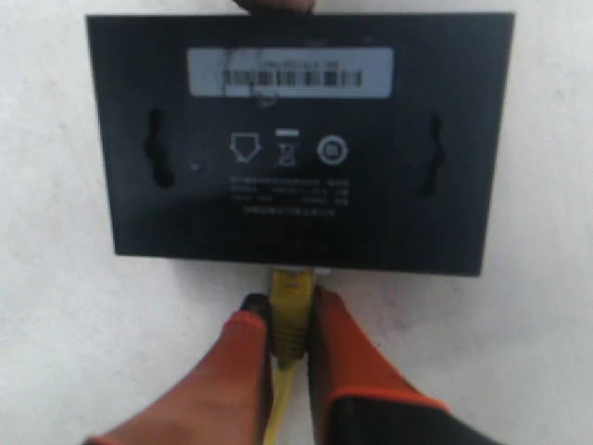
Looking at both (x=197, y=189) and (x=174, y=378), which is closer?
(x=197, y=189)

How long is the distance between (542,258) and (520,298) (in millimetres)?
13

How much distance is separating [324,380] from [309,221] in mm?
32

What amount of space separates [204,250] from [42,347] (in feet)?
0.250

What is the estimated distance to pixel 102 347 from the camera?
0.138 metres

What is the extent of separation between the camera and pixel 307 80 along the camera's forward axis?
0.289ft

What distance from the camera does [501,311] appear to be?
0.133 m

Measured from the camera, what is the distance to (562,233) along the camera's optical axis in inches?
5.02

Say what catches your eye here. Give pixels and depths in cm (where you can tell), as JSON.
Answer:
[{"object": "yellow ethernet cable", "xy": [290, 288]}, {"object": "black network box", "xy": [296, 138], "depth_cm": 9.1}]

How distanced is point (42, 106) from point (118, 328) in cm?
6.7

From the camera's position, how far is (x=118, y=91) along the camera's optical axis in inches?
3.73

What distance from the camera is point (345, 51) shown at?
8.6cm

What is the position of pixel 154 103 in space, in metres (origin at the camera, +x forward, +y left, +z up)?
(0.094, 0.029, 0.021)

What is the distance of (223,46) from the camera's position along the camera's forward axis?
0.292 feet

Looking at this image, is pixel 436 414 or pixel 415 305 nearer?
pixel 436 414

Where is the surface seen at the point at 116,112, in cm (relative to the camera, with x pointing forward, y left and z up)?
(9.6, 3.7, 1.9)

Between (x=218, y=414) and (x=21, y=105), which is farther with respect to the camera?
(x=21, y=105)

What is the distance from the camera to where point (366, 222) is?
0.094m
